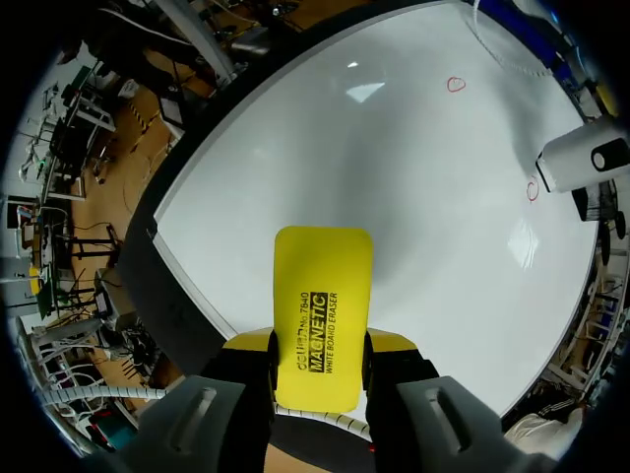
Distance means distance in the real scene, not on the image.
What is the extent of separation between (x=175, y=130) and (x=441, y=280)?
1.097 m

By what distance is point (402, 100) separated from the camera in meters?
0.163

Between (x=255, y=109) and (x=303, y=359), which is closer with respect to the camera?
(x=303, y=359)

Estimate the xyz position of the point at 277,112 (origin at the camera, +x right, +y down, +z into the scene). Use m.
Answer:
(-0.043, -0.129, 0.177)

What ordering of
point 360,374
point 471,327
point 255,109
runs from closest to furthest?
point 360,374 → point 471,327 → point 255,109

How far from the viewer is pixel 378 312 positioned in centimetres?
16.7

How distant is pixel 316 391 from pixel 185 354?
0.705 ft

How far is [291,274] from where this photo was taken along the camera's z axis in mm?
90

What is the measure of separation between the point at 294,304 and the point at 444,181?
0.165 metres

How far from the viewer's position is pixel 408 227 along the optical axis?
164mm

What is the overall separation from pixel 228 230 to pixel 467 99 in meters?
0.302

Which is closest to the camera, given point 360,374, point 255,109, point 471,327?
point 360,374

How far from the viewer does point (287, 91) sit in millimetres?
176

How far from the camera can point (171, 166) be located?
197 millimetres

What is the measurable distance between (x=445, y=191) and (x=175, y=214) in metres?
0.277

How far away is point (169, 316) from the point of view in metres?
0.197

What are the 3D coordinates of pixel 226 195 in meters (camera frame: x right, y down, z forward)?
(-0.090, -0.044, 0.183)

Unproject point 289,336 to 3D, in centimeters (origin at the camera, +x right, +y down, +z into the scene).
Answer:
(-1.4, 4.4, 8.8)

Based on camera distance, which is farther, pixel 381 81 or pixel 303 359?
pixel 381 81

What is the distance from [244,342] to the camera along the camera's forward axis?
80 mm

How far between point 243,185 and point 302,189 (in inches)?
2.27

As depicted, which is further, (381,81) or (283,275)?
(381,81)

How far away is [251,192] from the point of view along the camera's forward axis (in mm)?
180
